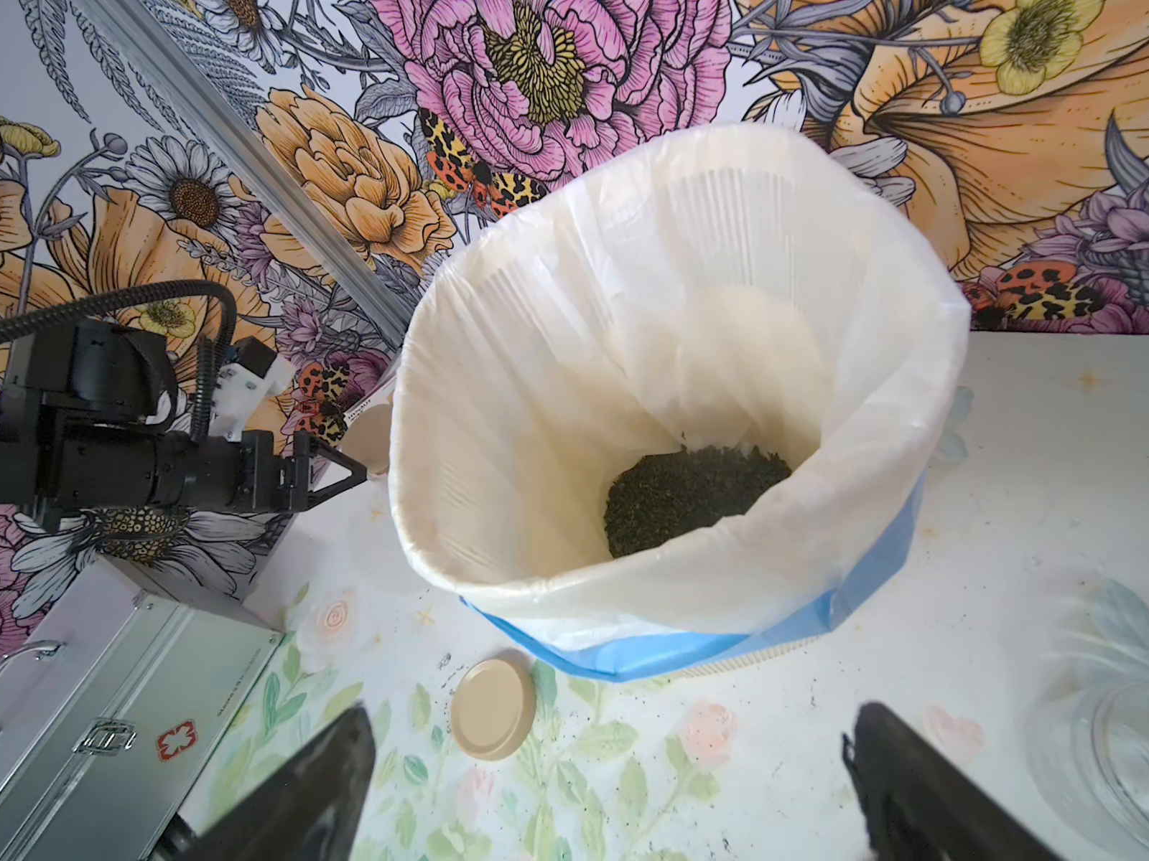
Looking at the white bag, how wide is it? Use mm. 241
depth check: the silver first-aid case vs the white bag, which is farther silver first-aid case
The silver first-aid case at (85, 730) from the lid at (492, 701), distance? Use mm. 380
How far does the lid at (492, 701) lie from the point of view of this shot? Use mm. 454
